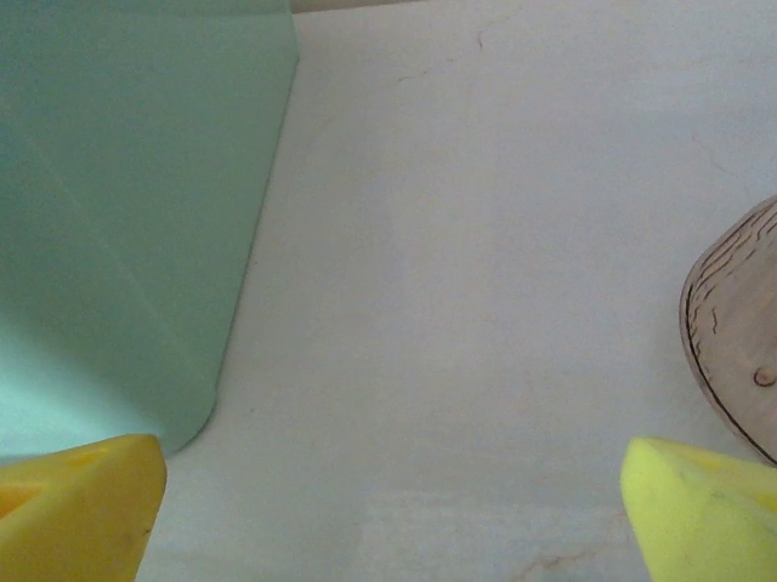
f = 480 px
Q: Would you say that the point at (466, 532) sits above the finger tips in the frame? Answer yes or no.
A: no
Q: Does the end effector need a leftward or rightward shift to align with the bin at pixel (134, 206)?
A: left
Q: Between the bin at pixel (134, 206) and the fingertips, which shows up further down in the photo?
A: the fingertips
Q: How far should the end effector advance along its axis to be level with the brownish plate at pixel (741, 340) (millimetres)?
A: 75 millimeters
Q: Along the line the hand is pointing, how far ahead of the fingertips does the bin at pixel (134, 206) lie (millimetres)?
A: 65 millimeters
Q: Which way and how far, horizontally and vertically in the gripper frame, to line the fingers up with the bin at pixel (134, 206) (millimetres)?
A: 76 millimeters to the left, then 32 millimeters up
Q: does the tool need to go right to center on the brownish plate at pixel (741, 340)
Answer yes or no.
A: yes
